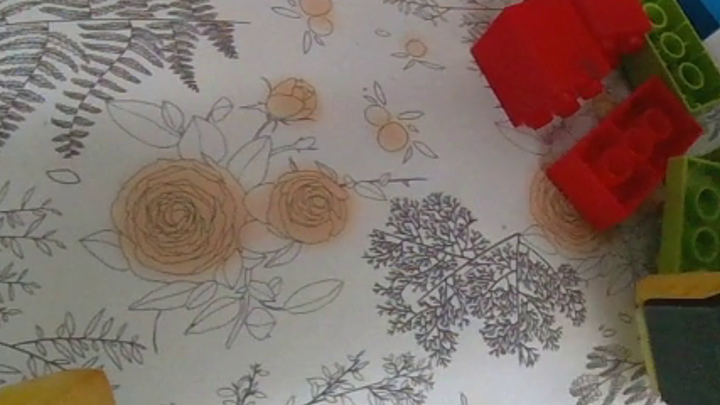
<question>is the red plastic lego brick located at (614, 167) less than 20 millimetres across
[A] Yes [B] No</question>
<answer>B</answer>
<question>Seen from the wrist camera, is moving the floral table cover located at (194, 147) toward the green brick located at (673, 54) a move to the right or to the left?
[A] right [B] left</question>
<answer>A</answer>
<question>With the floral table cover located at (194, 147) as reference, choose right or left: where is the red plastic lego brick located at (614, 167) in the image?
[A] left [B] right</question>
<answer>B</answer>
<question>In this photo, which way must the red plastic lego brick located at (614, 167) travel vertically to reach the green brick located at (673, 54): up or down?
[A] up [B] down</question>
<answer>A</answer>
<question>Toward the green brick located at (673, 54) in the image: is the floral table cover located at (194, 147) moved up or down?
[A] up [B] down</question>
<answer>A</answer>
